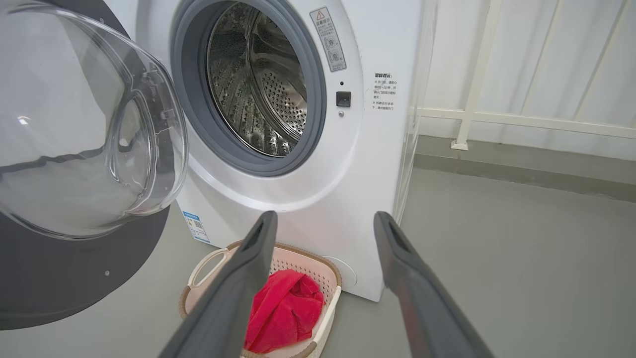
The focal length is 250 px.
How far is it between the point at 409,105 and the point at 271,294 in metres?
0.390

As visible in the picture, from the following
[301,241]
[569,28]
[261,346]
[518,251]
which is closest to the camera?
[261,346]

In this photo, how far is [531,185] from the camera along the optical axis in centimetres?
90.6

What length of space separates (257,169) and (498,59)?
1.017 meters

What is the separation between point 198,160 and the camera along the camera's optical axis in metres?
0.575

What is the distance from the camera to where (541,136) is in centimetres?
100.0

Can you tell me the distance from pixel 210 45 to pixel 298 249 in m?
0.464

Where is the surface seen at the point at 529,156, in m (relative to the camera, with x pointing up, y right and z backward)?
(0.089, 0.887, -0.969)

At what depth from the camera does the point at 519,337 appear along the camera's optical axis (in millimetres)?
457

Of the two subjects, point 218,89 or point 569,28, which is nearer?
point 218,89

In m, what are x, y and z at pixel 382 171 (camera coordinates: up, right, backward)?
(0.009, 0.104, -0.373)

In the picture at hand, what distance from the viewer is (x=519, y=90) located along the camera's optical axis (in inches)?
36.32

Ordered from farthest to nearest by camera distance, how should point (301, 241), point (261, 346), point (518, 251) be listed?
point (518, 251) → point (301, 241) → point (261, 346)

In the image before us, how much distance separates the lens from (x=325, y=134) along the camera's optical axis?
1.336 ft

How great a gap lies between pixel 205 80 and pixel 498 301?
2.666 feet

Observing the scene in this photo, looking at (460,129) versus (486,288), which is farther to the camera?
(460,129)

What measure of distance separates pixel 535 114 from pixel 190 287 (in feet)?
4.278

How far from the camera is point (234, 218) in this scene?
598 millimetres

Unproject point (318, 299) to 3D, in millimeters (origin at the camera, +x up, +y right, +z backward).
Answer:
(-241, 8, -484)

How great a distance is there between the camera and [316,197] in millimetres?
463

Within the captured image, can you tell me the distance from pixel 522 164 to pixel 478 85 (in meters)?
0.353

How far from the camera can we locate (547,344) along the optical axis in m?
0.439

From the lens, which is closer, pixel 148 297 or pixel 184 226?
pixel 148 297
